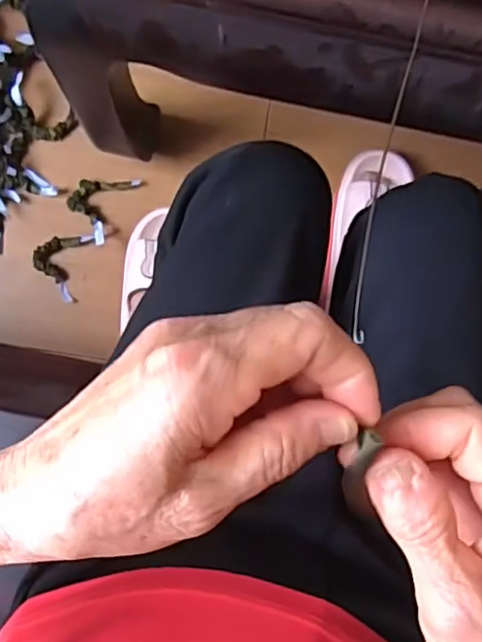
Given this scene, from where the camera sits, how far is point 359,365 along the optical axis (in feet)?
0.628

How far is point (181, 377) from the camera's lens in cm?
16.7

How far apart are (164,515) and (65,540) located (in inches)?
1.26

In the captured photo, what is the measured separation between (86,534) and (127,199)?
774 mm

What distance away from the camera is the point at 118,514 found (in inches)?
6.76

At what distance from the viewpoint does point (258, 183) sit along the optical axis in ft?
1.518

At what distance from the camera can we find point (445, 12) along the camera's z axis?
0.488 m

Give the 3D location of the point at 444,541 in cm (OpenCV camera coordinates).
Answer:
(6.6, 7.5, 19.5)

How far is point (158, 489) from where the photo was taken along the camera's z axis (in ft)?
0.560

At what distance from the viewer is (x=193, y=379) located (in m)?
0.167

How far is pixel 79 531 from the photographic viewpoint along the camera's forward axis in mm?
171

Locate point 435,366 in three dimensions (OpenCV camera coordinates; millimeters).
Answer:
(131, 38, 429)

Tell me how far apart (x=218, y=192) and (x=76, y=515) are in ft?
1.126

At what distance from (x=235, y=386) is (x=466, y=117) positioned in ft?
1.541

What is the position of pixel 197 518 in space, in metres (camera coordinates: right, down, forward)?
(-0.014, 0.063, 0.178)

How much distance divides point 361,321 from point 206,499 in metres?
0.281

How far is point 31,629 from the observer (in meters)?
0.325
